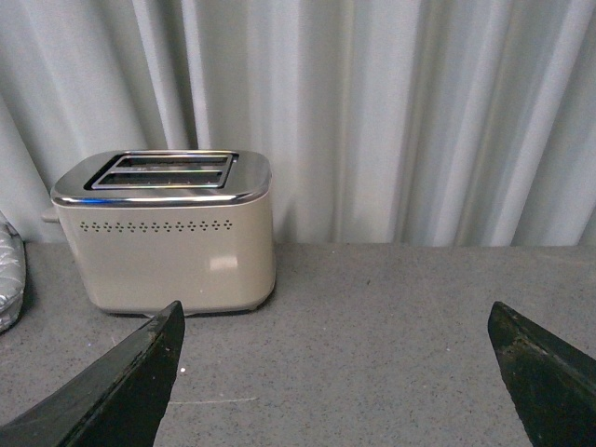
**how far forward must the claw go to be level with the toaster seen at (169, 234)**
28.2 centimeters.

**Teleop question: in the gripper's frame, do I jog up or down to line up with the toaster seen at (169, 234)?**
Down.

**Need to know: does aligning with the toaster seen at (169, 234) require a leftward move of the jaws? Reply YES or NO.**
YES.

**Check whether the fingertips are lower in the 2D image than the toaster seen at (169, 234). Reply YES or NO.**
YES.

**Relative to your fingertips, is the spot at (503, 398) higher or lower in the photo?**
Lower.

